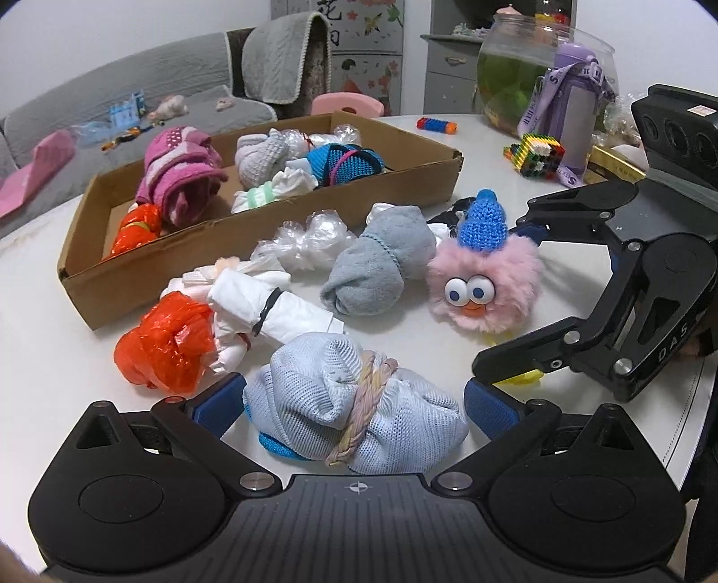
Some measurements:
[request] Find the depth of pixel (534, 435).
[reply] 7.8 centimetres
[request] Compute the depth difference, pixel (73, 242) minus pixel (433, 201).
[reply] -11.0 centimetres
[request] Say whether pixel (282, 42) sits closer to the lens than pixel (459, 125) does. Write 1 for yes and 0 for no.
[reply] 0
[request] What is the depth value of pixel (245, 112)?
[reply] 95.5 centimetres
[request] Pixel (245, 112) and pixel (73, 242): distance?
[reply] 101.4 centimetres
